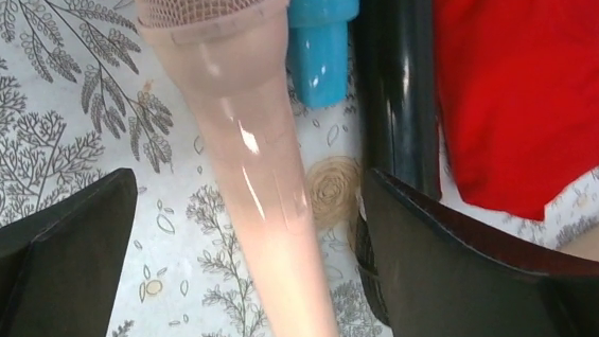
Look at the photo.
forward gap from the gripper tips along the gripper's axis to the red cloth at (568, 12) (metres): 0.081
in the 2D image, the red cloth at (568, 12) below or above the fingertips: above
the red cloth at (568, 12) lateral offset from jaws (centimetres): right by 14.0
